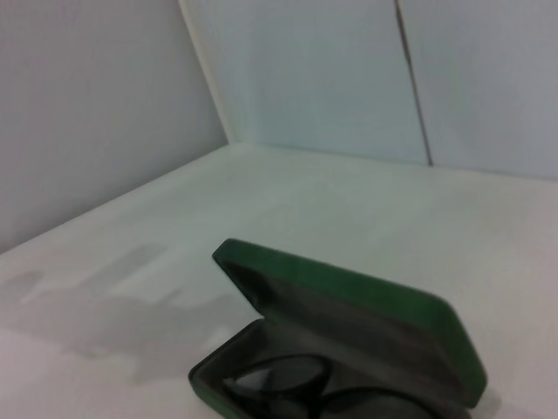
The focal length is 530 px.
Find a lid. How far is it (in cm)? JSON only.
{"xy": [398, 323], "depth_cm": 23.3}
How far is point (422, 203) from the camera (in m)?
0.471
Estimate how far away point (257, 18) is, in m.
0.619
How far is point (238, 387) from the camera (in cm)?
30.1
